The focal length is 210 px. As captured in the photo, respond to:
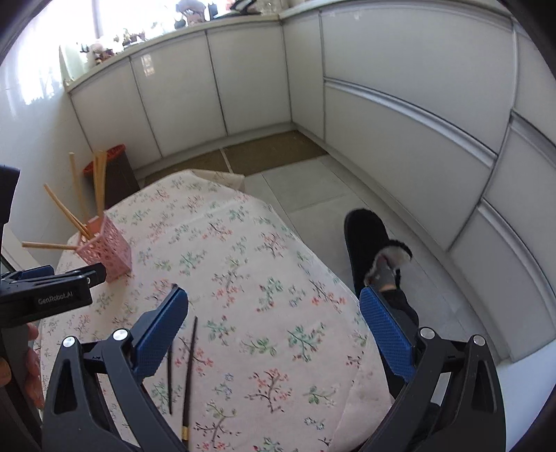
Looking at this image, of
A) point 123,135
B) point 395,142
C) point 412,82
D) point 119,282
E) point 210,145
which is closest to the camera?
point 119,282

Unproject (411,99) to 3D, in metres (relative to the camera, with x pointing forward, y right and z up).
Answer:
(0.395, 0.358, 0.338)

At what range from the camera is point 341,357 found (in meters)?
0.207

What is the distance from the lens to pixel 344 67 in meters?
0.568

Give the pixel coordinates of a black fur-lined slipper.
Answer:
[368,243]

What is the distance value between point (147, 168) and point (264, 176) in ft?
2.378

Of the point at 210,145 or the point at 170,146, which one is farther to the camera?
the point at 210,145

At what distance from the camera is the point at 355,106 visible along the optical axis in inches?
24.63

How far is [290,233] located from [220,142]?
987 mm

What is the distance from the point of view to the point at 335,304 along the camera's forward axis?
273 mm

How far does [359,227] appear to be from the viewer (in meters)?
0.531

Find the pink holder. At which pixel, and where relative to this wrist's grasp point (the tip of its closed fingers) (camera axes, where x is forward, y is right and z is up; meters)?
(108, 250), offset (0.152, -0.281, 0.001)

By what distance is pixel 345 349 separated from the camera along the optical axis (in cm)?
21.4

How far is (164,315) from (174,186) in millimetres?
468

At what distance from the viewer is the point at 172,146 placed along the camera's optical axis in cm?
104.3

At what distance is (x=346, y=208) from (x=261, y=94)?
79.1 cm

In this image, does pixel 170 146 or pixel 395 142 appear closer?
pixel 395 142

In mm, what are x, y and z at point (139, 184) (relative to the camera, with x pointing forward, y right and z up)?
(1048, -781, 262)

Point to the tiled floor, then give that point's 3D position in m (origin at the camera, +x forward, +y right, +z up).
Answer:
(313,195), at (0.814, 0.151, 0.134)

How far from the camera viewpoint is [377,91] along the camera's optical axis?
49.5cm
